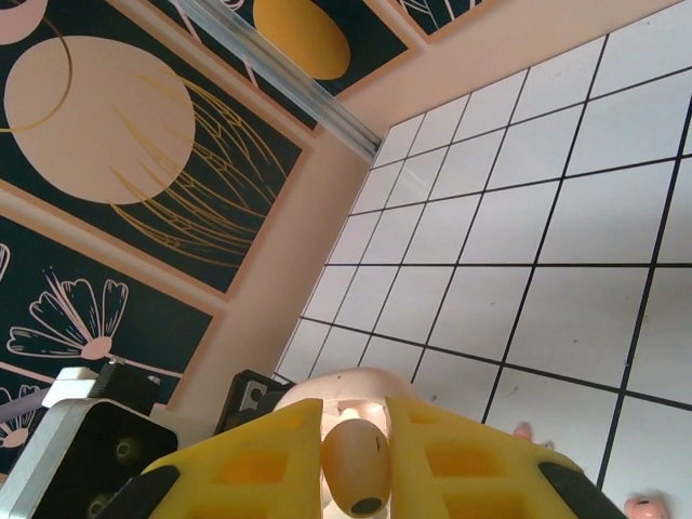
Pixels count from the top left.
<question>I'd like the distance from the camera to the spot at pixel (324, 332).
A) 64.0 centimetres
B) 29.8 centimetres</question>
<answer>A)</answer>
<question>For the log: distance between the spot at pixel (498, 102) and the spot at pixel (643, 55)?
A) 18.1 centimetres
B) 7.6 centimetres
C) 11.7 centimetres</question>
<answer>A)</answer>
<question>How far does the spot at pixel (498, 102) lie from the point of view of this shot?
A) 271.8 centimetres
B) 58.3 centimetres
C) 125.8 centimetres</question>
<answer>B)</answer>
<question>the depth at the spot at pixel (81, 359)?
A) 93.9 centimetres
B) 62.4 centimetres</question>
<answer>B)</answer>
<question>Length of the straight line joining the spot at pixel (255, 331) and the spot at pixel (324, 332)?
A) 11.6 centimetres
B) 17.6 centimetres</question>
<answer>B)</answer>
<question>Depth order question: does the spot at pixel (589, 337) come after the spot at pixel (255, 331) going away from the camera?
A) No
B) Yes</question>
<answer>A)</answer>
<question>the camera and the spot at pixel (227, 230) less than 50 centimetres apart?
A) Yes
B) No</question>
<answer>B)</answer>
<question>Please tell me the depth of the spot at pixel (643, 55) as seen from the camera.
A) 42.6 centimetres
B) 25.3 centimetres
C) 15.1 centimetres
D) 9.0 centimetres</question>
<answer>A)</answer>
